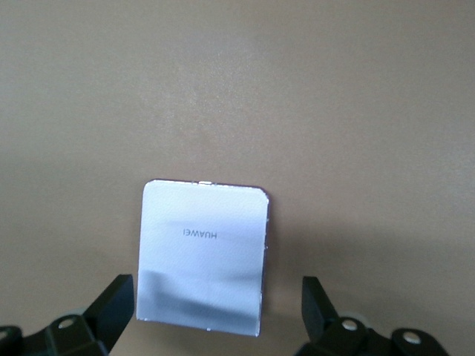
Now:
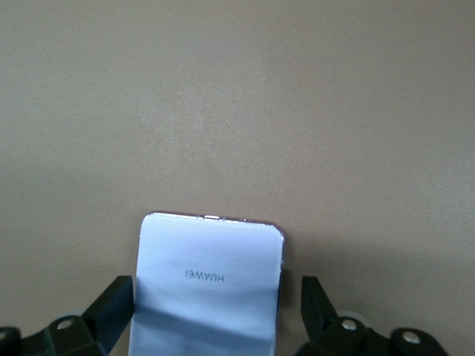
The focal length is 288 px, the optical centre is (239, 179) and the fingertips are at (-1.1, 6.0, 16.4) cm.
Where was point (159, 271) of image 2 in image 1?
[160, 231]
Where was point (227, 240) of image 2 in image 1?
[218, 202]
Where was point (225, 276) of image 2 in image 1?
[217, 233]
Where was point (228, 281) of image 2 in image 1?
[220, 237]
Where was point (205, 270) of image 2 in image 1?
[200, 228]
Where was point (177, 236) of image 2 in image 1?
[174, 199]
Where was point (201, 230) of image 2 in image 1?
[196, 194]
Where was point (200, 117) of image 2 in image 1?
[193, 93]
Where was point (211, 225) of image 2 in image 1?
[204, 189]
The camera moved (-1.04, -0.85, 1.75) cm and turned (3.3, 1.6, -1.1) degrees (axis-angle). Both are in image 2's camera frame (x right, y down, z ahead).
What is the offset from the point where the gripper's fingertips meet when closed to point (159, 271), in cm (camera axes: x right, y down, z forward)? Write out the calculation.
Match in image 1: (160, 231)
Lens distortion: small
With the camera's turn undone = (160, 231) rotated by (-3.3, -1.6, 1.1) degrees = (149, 247)
Shift in y = 247 - 271 = -24 px
Pixels from centre = 247 - 179 = 68 px
Depth = (focal length * move down - pixels from centre * move ahead) / shift = (288 * (-0.85) - 68 * 1.75) / (-24) = (-244.8 - 119) / (-24) = -363.8 / (-24) = 15.2 cm
Right of the camera = (x - centre x) * depth / focal length = (159 - 239) * 15.2 / 288 = -4.2 cm
Down from the camera = (y - centre y) * depth / focal length = (271 - 179) * 15.2 / 288 = 4.9 cm
From the fingertips = (right, down, depth) - fingertips = (-4.2, 4.9, 15.2) - (-1.1, 6.0, 16.4) = (-3.1, -1.1, -1.2) cm
If I closed now, would that point be between the fingertips? maybe
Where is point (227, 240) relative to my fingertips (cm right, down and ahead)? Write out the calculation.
Match in image 1: (218, 202)
Lens distortion: small
With the camera's turn undone = (218, 202) rotated by (-3.3, -1.6, 1.1) degrees = (209, 218)
Shift in y = 218 - 240 = -22 px
Pixels from centre = 218 - 179 = 39 px
Depth = (focal length * move down - pixels from centre * move ahead) / shift = (288 * (-0.85) - 39 * 1.75) / (-22) = (-244.8 - 68.25) / (-22) = -313.05 / (-22) = 14.2 cm
Right of the camera = (x - centre x) * depth / focal length = (227 - 239) * 14.2 / 288 = -0.6 cm
Down from the camera = (y - centre y) * depth / focal length = (240 - 179) * 14.2 / 288 = 3.0 cm
From the fingertips = (right, down, depth) - fingertips = (-0.6, 3.0, 14.2) - (-1.1, 6.0, 16.4) = (0.5, -3.0, -2.2) cm
If I closed now, would that point be between the fingertips? no
